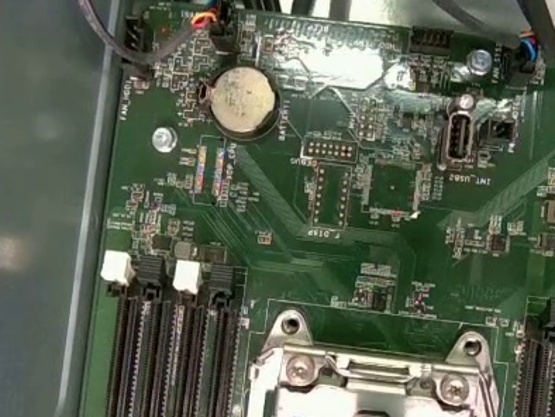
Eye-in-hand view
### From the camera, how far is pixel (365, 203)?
Approximately 171 mm

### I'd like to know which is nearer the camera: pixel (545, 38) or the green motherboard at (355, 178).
Pixel (545, 38)

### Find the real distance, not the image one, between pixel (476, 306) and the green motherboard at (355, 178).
Approximately 54 mm

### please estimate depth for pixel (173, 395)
Approximately 171 mm

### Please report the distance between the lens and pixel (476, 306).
Approximately 164 mm

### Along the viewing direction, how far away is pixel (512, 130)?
Approximately 159 mm

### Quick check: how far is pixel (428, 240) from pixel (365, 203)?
Approximately 23 mm

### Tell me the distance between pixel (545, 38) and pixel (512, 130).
Approximately 27 mm

